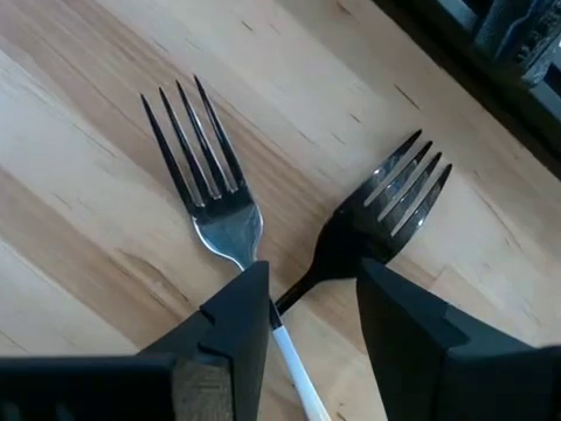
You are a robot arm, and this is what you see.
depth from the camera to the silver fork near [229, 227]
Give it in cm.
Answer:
Approx. 12.8 cm.
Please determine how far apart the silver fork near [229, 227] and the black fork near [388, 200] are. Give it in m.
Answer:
Approx. 0.056 m.
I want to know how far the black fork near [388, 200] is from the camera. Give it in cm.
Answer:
Approx. 13.4 cm.
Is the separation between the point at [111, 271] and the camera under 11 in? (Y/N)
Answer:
Y.
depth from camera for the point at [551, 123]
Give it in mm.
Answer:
Approx. 133 mm.
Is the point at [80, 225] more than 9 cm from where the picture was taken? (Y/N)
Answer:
Y.
